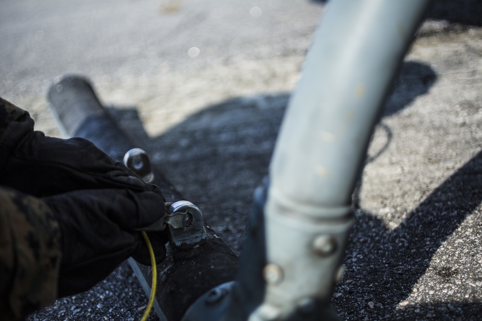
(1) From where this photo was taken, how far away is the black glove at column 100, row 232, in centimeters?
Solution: 65.8cm.
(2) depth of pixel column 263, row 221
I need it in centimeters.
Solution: 58.9cm.
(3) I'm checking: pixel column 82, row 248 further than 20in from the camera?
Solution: Yep.
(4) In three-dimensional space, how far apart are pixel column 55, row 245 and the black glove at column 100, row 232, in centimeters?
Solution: 6.0cm.
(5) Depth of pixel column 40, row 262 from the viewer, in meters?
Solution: 0.594m.
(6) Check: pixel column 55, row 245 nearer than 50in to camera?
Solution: Yep.
